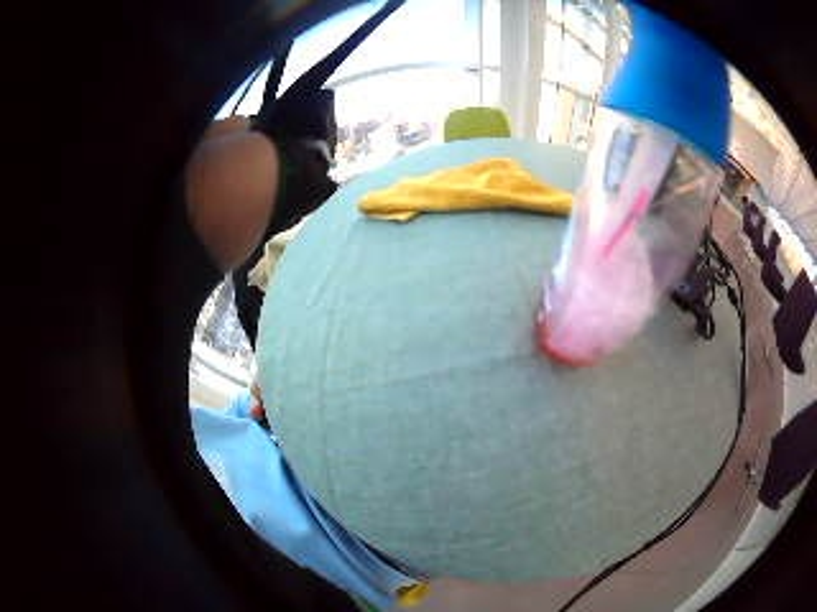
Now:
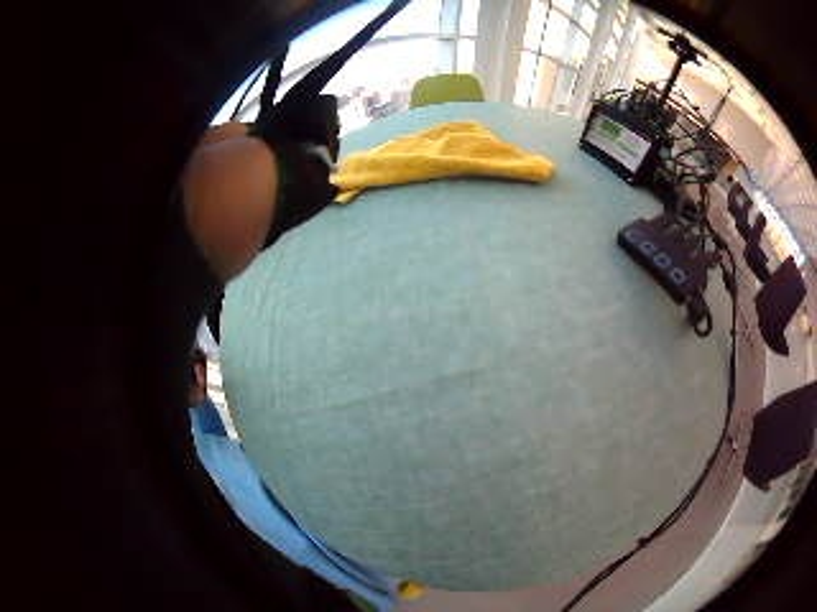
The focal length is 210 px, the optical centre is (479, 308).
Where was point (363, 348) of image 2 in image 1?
[425, 330]
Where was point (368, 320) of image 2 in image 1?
[428, 308]
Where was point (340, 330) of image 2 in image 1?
[401, 318]
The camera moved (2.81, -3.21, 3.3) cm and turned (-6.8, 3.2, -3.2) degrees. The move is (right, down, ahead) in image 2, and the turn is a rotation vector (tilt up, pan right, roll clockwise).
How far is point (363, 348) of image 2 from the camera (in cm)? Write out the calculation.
Match in image 1: (425, 330)
Lens distortion: too large to triangulate
Estimated depth ≈ 13.2 cm
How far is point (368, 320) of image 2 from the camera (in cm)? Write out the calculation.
Match in image 1: (428, 308)
Lens distortion: too large to triangulate
Estimated depth ≈ 14.0 cm
